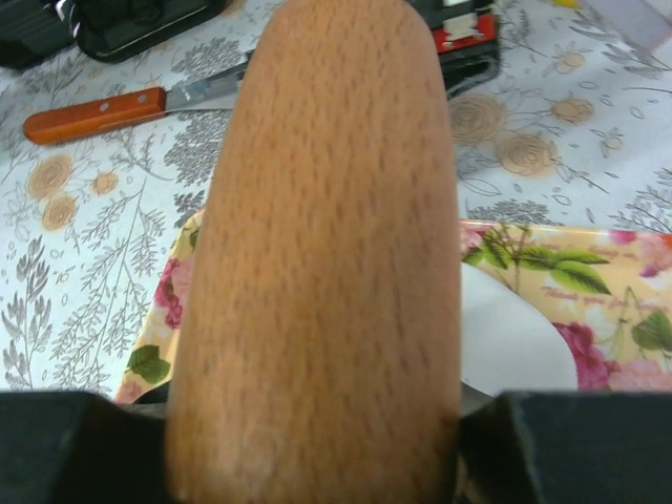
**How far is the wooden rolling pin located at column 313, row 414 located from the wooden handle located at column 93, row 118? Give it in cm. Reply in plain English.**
The Euclidean distance from the wooden rolling pin located at column 313, row 414 to the wooden handle located at column 93, row 118 measures 35.6 cm.

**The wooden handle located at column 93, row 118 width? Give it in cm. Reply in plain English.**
The width across the wooden handle located at column 93, row 118 works out to 2.5 cm.

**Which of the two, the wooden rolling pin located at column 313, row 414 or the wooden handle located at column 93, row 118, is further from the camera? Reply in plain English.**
Of the wooden rolling pin located at column 313, row 414 and the wooden handle located at column 93, row 118, the one with the larger depth is the wooden handle.

